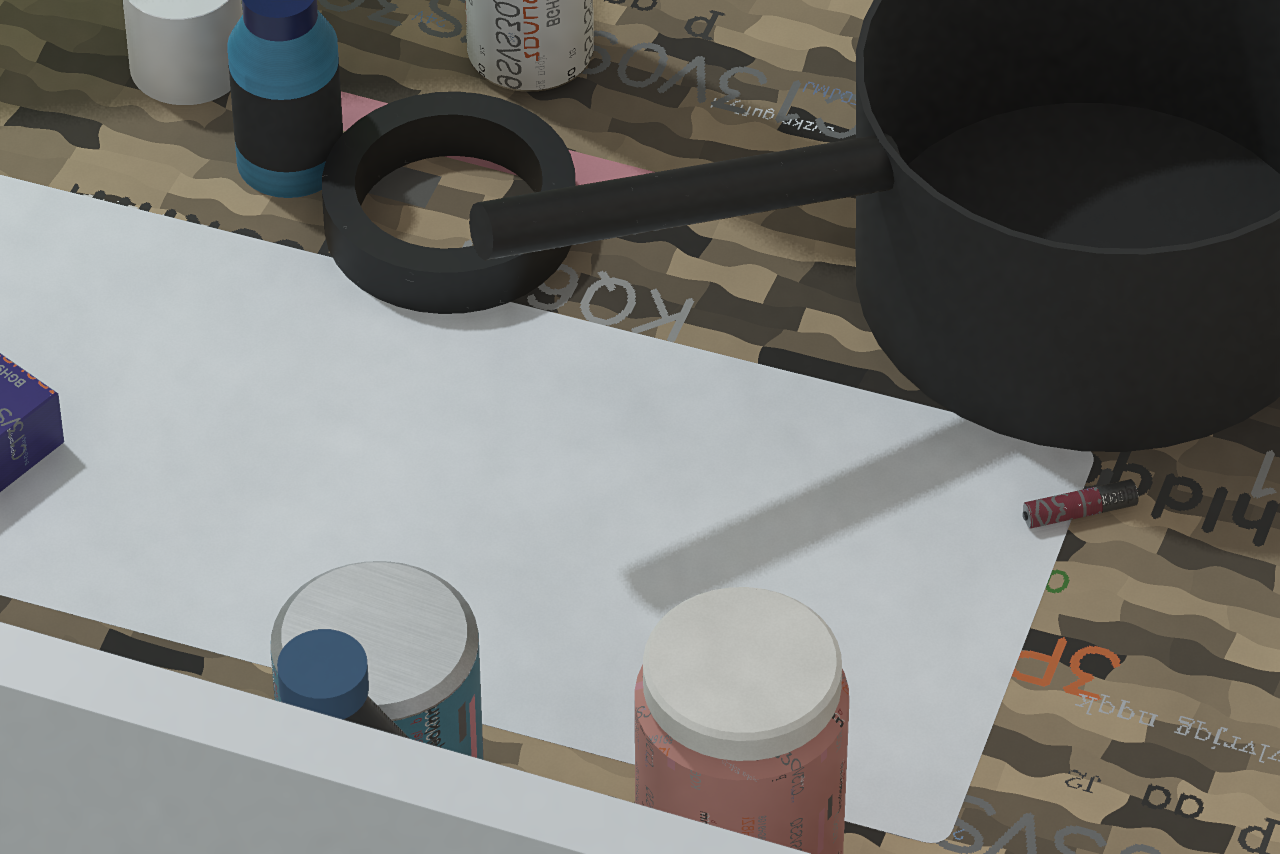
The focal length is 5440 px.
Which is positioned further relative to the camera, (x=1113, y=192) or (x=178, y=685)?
(x=1113, y=192)

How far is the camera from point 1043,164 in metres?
2.23

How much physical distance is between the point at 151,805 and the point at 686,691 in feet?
1.43

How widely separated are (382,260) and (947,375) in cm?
23.1

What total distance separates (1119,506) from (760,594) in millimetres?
244

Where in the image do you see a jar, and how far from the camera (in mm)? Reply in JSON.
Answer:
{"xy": [745, 719], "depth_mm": 1873}

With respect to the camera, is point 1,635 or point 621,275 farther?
point 621,275

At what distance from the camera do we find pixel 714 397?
2.15 metres

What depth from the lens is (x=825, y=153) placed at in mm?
2075

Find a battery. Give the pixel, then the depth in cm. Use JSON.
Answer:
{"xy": [1080, 503], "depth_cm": 210.2}

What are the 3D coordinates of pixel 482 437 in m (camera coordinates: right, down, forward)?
(-0.062, 0.004, 2.138)

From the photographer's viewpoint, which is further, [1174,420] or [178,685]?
[1174,420]

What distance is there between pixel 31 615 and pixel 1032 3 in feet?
1.58

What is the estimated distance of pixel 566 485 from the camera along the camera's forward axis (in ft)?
6.96

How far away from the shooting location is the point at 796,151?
2074 mm

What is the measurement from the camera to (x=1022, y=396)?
2117 millimetres

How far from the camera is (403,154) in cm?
223.4

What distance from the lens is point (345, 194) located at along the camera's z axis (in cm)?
219.4

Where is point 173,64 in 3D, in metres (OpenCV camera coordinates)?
(-0.193, -0.150, 2.245)
